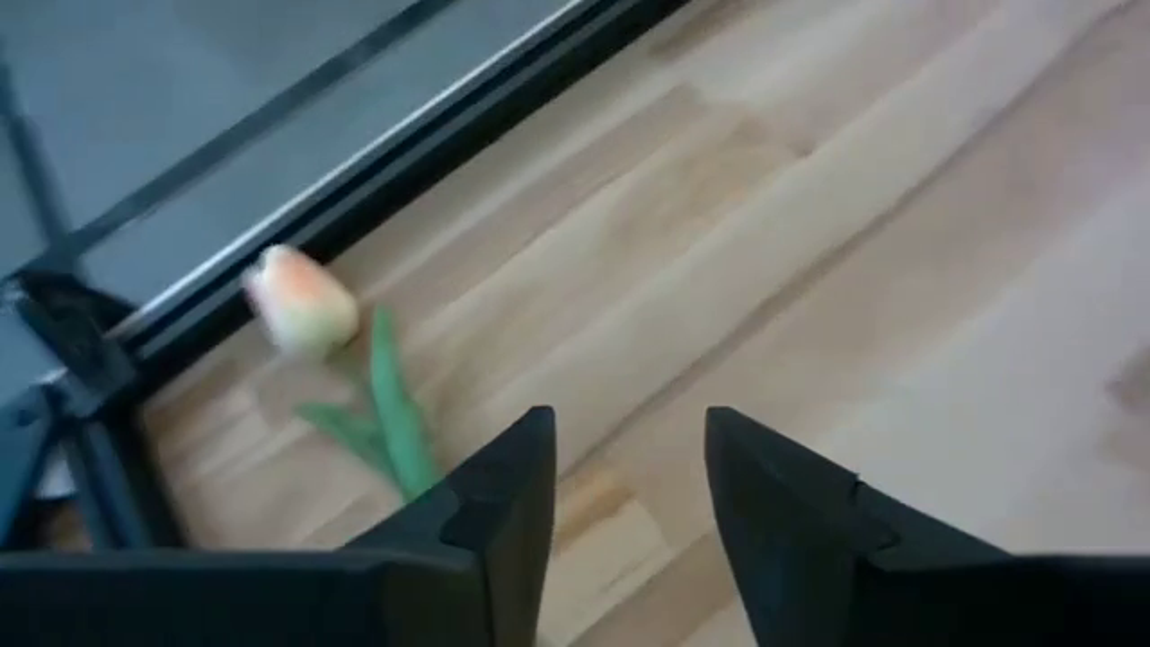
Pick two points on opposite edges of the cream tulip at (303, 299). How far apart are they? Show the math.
Actual size: about 3.6 cm
Endpoints: (269, 337), (330, 271)
Size in the image = sqrt((330 - 269)^2 + (337 - 271)^2) = 90 px
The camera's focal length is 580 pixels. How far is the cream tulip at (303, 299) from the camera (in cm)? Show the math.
Depth = focal length * actual size / size in the image = 580 * 3.6 / 90 = 23.2 cm
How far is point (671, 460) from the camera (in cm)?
21.5
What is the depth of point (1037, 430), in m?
0.20
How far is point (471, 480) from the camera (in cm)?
7.5
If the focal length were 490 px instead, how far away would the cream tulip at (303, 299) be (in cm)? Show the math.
Depth = focal length * actual size / size in the image = 490 * 3.6 / 90 = 19.6 cm
